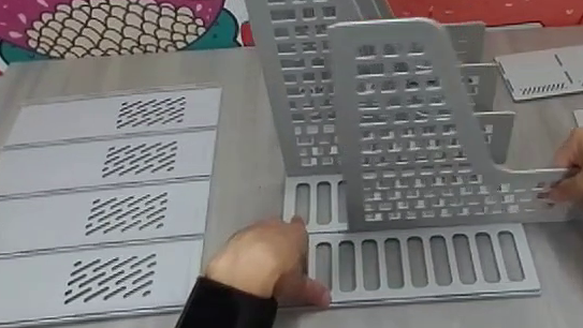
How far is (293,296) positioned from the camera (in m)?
0.521

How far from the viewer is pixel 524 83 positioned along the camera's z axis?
69.5cm

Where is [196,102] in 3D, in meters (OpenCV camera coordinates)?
(-0.125, -0.083, 0.767)

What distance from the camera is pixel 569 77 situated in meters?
0.694

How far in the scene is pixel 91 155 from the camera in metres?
0.724

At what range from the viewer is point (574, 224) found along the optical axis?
564mm

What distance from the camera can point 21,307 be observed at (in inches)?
23.75

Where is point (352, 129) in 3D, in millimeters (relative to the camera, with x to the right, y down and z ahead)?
(53, -30, 477)

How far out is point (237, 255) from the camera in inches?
17.83

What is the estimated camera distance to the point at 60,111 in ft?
2.560

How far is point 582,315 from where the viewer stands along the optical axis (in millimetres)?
505
